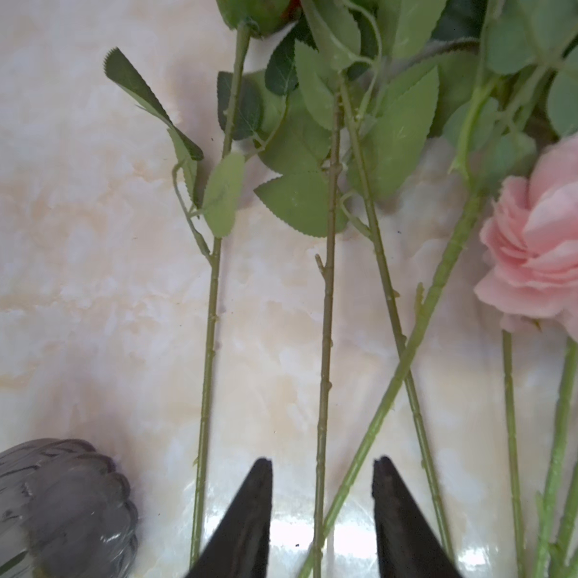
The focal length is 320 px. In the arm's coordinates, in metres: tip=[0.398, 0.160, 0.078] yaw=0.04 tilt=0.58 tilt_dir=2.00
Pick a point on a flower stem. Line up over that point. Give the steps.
Flower stem: pixel (243, 35)
Going straight down, the gripper lands at: (351, 407)
Gap right in the picture ≈ -0.051 m
Gap up in the picture ≈ 0.179 m
Picture right, in the arm's axes = (cos(yaw), sin(yaw)) = (cos(0.04), sin(0.04)) = (0.999, 0.040)
Picture up, in the arm's axes = (-sin(yaw), cos(yaw)) = (-0.040, 0.999)
Move = gap right × picture right + gap up × picture up = -0.051 × (0.999, 0.040) + 0.179 × (-0.040, 0.999) = (-0.058, 0.177) m
Goal = tip + move = (0.398, 0.160) + (-0.058, 0.177) = (0.340, 0.337) m
Distance to move = √((-0.058)² + 0.177²) = 0.186 m
Lined up to begin with (within 0.02 m)? 0.186 ≥ 0.02, so no
